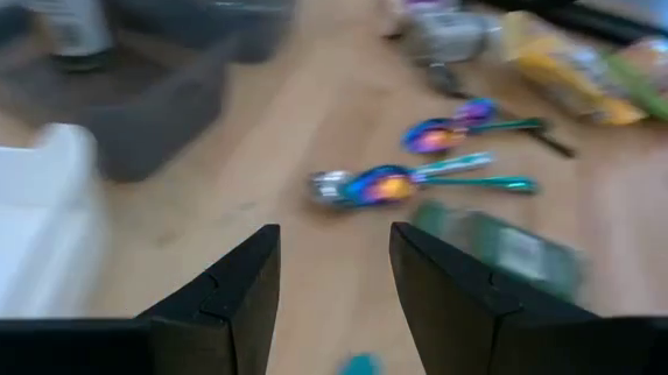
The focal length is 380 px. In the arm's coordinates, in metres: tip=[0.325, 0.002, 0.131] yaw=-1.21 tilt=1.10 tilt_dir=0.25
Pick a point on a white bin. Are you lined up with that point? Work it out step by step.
White bin: pixel (16, 228)
Going straight down, the gripper lands at: (269, 366)
Offset right in the image ≈ -0.161 m
Offset up in the image ≈ 0.071 m
Image right, in the arm's axes = (cos(yaw), sin(yaw)) = (cos(-1.21), sin(-1.21)) = (0.353, -0.936)
Image up, in the arm's axes = (-sin(yaw), cos(yaw)) = (0.936, 0.353)
Move = offset right · image right + offset up · image up = -0.161 · (0.353, -0.936) + 0.071 · (0.936, 0.353) = (0.010, 0.176) m
Goal = tip + move = (0.325, 0.002) + (0.010, 0.176) = (0.335, 0.178) m
Distance to move = √(0.010² + 0.176²) = 0.176 m
Lined up (within 0.02 m)? 0.176 ≥ 0.02, so no
